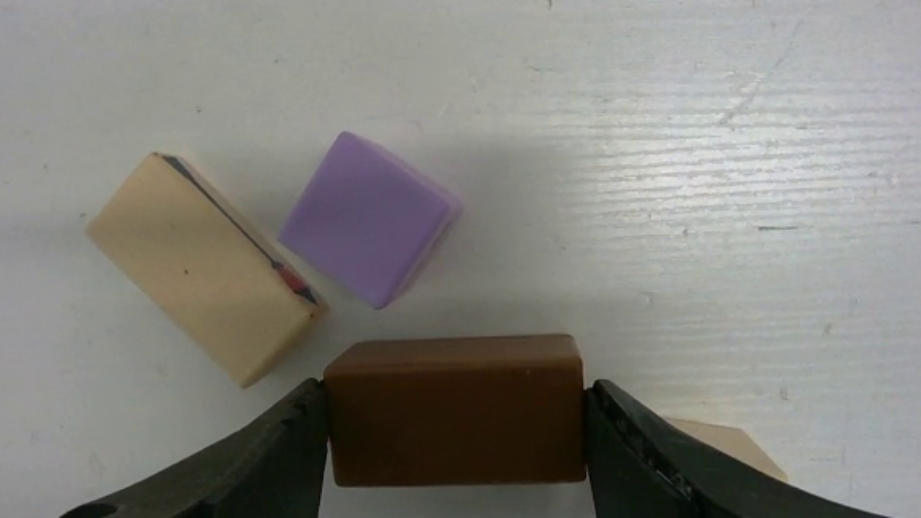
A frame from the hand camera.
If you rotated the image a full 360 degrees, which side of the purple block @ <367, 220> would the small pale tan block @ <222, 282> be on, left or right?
left

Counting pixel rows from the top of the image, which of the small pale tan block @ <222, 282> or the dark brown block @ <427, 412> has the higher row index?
the dark brown block

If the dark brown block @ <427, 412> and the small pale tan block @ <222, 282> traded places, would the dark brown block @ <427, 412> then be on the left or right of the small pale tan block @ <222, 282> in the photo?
left

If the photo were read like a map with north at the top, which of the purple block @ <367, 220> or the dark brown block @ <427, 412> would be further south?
the dark brown block

